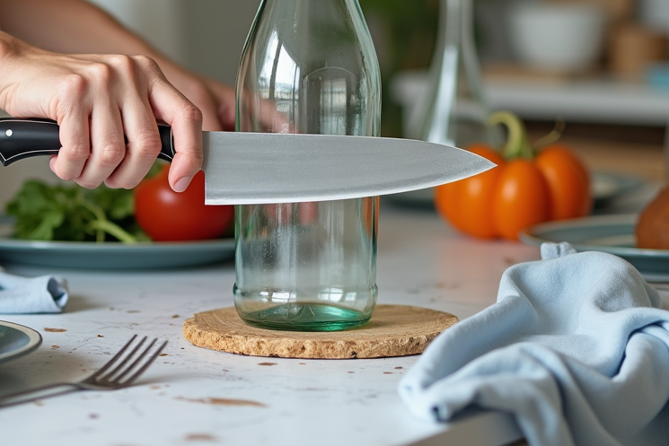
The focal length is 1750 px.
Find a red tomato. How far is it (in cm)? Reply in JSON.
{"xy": [178, 210], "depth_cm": 132.9}
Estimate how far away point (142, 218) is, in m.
1.355
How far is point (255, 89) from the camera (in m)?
1.092
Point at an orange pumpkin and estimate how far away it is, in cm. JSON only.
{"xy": [516, 187], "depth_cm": 146.3}
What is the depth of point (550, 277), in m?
1.105
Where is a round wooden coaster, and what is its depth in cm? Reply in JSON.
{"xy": [327, 345], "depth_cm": 105.1}
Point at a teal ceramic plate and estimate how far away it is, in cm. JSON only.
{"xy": [71, 252], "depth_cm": 129.1}
